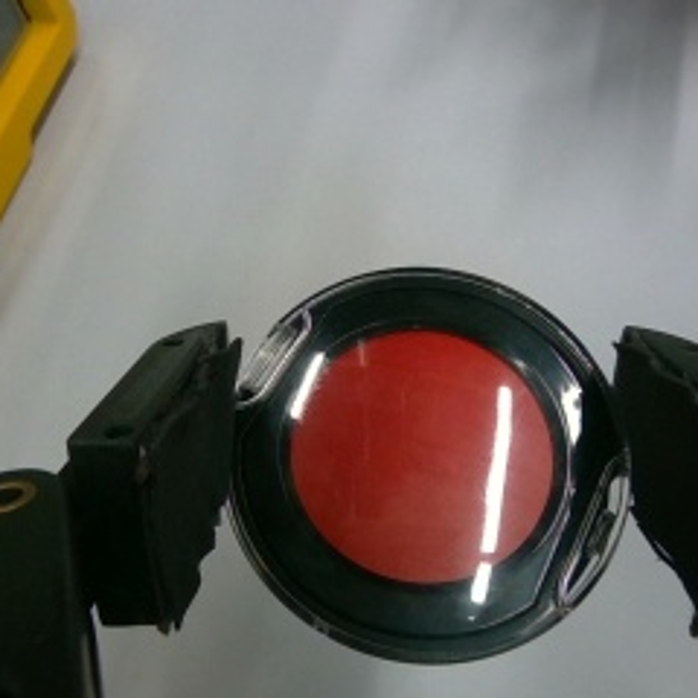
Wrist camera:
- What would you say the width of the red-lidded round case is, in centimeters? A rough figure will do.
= 5
